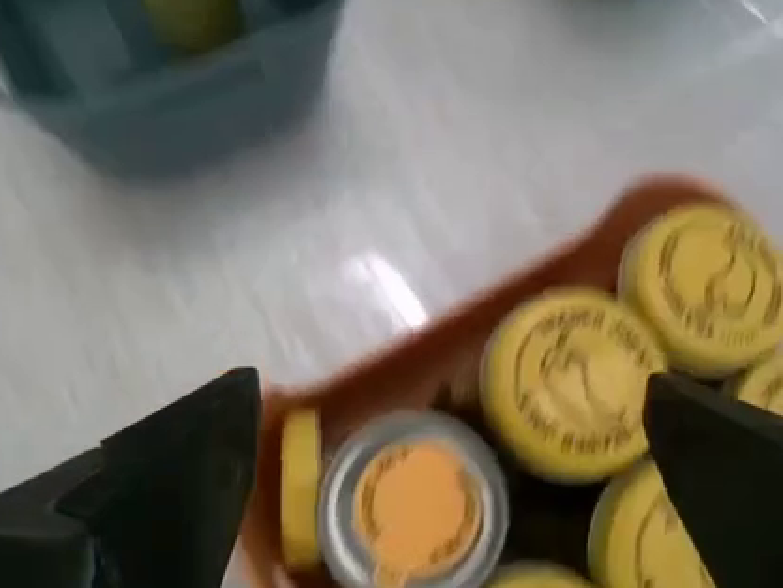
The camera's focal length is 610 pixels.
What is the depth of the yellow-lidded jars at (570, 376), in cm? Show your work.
Actual size ≈ 5.4 cm
Edge pixels: (544, 477), (593, 288)
Size in pixels = √((593 - 544)² + (477 - 288)²) = 195 px
Depth = focal length · actual size / size in pixels = 610 · 5.4 / 195 = 16.9 cm
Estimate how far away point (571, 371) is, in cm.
16.2
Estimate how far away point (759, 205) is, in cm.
31.6
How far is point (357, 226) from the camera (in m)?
0.290
